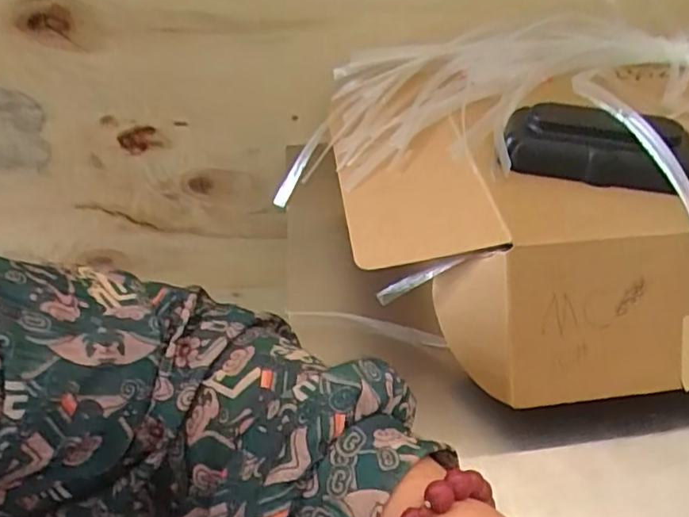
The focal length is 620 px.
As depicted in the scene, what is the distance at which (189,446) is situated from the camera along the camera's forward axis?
0.263 meters

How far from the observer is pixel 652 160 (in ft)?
1.024

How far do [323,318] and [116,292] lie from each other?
137 millimetres

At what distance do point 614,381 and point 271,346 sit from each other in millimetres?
173

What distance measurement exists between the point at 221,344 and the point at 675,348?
0.736ft

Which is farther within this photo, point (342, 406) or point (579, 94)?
point (579, 94)

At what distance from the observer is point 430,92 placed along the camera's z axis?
411 mm

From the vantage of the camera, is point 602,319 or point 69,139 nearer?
point 602,319

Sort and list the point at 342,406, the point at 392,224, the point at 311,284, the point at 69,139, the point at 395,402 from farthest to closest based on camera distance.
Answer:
the point at 311,284 → the point at 69,139 → the point at 392,224 → the point at 395,402 → the point at 342,406

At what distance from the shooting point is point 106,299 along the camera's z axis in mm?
272

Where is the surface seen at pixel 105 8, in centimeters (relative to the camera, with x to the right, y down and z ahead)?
(-16.0, -16.9, 43.5)

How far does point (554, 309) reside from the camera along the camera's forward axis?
0.295 meters

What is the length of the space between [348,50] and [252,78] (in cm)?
9.4

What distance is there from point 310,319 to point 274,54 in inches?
8.34

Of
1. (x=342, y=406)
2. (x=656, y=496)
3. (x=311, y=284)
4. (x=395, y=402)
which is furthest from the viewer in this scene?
(x=311, y=284)

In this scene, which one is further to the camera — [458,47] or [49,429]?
[458,47]

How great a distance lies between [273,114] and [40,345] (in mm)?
316

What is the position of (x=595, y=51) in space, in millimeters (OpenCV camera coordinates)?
(180, -148, 428)

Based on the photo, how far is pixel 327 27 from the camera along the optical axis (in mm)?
502

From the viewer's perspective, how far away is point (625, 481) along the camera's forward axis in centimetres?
29.9

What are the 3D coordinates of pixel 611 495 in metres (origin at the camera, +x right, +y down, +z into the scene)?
(0.131, 0.117, 0.293)

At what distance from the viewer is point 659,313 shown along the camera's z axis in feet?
0.983

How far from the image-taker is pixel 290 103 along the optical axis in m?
0.501
